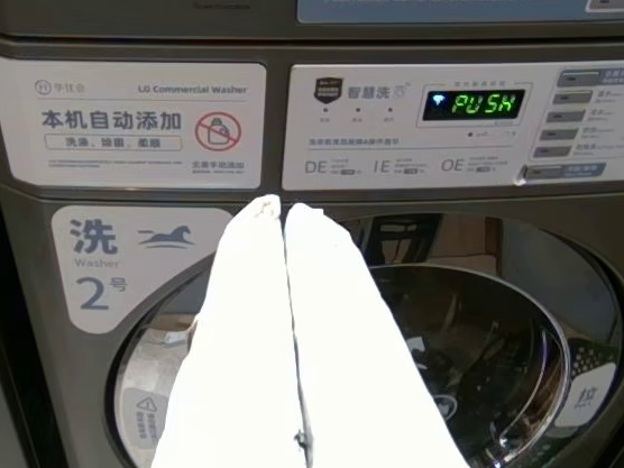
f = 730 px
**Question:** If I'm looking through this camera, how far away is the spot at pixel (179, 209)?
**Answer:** 0.568 m.

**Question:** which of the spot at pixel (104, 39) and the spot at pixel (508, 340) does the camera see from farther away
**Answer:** The spot at pixel (508, 340).

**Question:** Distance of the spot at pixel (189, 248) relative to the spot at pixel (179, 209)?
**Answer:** 0.042 m.

